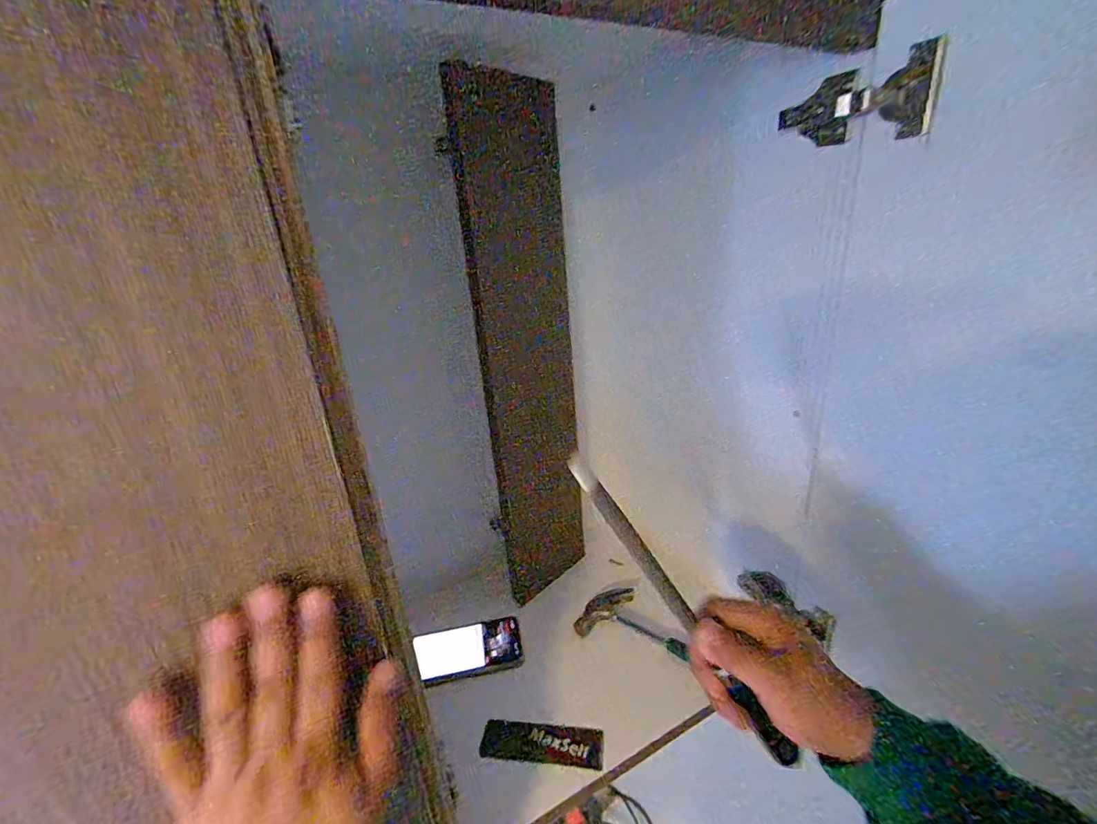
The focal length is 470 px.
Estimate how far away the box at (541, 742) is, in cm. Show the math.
Opposite edges: (481, 737), (603, 751)
Real span: about 13.5 cm
Span in pixels = sqrt((603 - 481)^2 + (751 - 737)^2) = 123 px
Distance = focal length * real span / span in pixels = 470 * 13.5 / 123 = 51.6 cm
